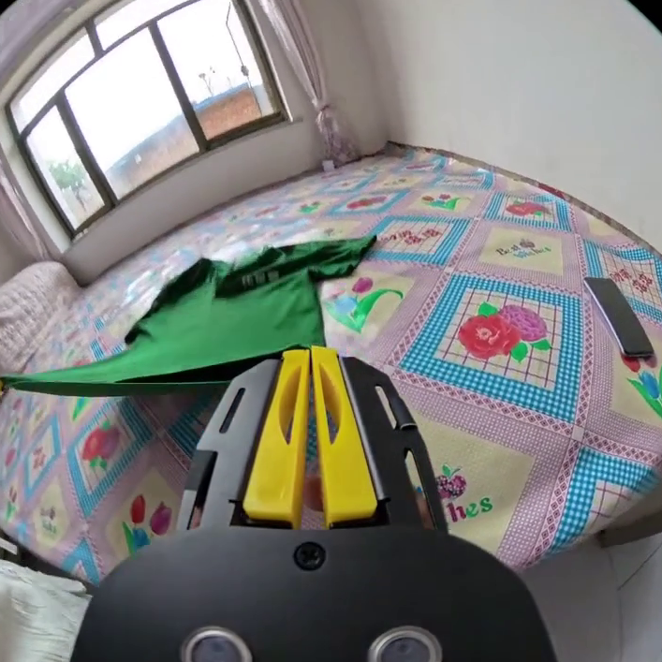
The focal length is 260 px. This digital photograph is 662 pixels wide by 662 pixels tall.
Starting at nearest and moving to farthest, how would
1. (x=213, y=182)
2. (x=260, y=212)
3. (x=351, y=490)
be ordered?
1. (x=351, y=490)
2. (x=260, y=212)
3. (x=213, y=182)

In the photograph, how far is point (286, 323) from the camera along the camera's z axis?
49.1 cm

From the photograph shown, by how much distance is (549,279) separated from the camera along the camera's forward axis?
409 millimetres

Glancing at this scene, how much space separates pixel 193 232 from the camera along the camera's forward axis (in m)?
1.433

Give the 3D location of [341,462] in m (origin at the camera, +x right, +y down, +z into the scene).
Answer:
(0.003, 0.036, 0.068)

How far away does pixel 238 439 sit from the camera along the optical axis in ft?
0.235

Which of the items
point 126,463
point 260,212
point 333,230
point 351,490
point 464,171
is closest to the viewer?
point 351,490

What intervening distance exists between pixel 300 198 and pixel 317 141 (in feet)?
2.639

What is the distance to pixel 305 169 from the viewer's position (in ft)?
5.822

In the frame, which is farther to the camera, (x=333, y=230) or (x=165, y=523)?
(x=333, y=230)

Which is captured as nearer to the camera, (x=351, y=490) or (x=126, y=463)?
(x=351, y=490)

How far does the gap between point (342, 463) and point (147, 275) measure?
146.1 centimetres

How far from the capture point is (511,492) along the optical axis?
221 mm

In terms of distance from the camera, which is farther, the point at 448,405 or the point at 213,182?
the point at 213,182

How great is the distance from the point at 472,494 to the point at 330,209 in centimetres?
100.3

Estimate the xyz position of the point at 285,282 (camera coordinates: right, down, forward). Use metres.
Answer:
(-0.105, -0.113, 0.601)

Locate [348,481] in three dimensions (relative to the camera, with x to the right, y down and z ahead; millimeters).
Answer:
(5, 40, 63)

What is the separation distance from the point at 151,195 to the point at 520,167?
7.386ft

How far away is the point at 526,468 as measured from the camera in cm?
23.1

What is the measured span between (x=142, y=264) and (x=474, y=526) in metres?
1.861

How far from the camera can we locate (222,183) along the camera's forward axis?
170.9cm

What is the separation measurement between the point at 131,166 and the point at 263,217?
157.4 centimetres

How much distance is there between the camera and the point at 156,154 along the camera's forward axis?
1561mm
